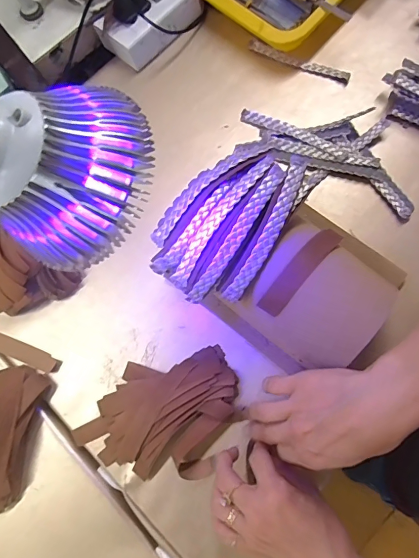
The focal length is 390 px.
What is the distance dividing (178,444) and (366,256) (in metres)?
0.27

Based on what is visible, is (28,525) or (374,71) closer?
(28,525)

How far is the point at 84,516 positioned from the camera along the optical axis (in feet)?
1.37

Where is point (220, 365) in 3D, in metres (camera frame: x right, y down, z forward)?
(0.014, 0.088, 0.410)

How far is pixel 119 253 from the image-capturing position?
1.536 ft

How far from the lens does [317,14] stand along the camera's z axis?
43.6 centimetres

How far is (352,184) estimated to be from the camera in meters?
0.43

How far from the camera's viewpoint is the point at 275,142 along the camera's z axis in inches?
17.64

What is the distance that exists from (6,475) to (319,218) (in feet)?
1.34

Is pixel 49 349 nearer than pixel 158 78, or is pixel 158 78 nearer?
pixel 49 349

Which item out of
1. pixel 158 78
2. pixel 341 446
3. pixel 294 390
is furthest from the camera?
pixel 158 78

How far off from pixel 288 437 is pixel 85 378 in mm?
226

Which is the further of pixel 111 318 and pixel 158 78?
pixel 158 78

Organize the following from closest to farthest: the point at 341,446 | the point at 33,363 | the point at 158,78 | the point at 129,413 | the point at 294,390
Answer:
the point at 341,446 → the point at 294,390 → the point at 129,413 → the point at 33,363 → the point at 158,78

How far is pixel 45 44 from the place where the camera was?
1.601 feet

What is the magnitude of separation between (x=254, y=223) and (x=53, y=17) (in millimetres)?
405

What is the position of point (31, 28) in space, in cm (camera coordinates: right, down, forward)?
(-22.0, -31.6, 50.4)

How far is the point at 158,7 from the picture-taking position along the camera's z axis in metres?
0.48

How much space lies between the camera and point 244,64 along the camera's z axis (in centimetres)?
48.8

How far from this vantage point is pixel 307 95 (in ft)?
1.53

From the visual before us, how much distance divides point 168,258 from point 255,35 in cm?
32.1

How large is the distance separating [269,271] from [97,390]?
23.4cm

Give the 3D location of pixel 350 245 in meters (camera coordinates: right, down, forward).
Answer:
(0.152, -0.036, 0.408)
